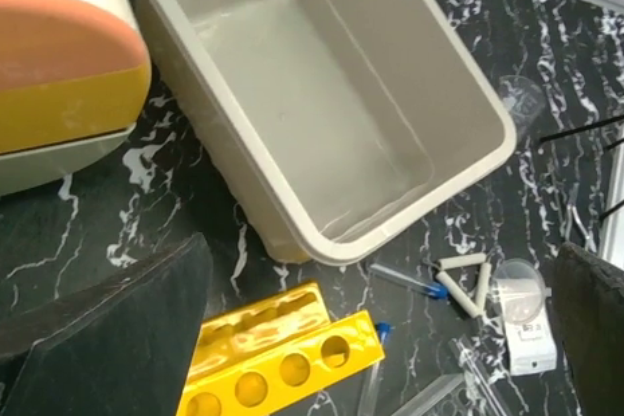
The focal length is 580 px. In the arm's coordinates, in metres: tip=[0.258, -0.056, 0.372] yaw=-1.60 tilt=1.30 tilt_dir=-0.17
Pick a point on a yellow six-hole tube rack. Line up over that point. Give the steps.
Yellow six-hole tube rack: at (275, 352)
Spot straight below the gripper: (173, 356)
Offset right in the picture ≈ 0.053 m
Offset up in the picture ≈ -0.001 m
Picture right, in the arm's axes = (cos(yaw), sin(yaw)) = (cos(-1.60), sin(-1.60)) = (-0.029, -1.000)
Picture up, in the arm's axes = (-sin(yaw), cos(yaw)) = (1.000, -0.029)
Move = offset right × picture right + offset up × picture up = 0.053 × (-0.029, -1.000) + (-0.001) × (1.000, -0.029) = (-0.003, -0.053) m
Goal = tip + move = (0.258, -0.056) + (-0.003, -0.053) = (0.255, -0.109) m
Length of the move = √((-0.003)² + (-0.053)²) = 0.053 m
Already lined up (within 0.02 m)? 0.053 ≥ 0.02, so no
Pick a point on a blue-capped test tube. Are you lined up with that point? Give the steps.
Blue-capped test tube: at (432, 290)
Spot straight below the gripper: (173, 356)
Offset right in the picture ≈ 0.228 m
Offset up in the picture ≈ 0.070 m
Picture right, in the arm's axes = (cos(yaw), sin(yaw)) = (cos(-1.60), sin(-1.60)) = (-0.029, -1.000)
Picture up, in the arm's axes = (-sin(yaw), cos(yaw)) = (1.000, -0.029)
Move = offset right × picture right + offset up × picture up = 0.228 × (-0.029, -1.000) + 0.070 × (1.000, -0.029) = (0.063, -0.230) m
Goal = tip + move = (0.258, -0.056) + (0.063, -0.230) = (0.321, -0.286) m
Length of the move = √(0.063² + (-0.230)²) = 0.238 m
Lined up (within 0.02 m)? 0.238 ≥ 0.02, so no
